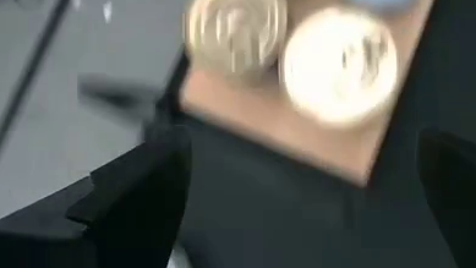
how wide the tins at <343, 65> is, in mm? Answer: Around 82 mm across.
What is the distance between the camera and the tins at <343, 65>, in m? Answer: Roughly 0.281 m from the viewpoint.
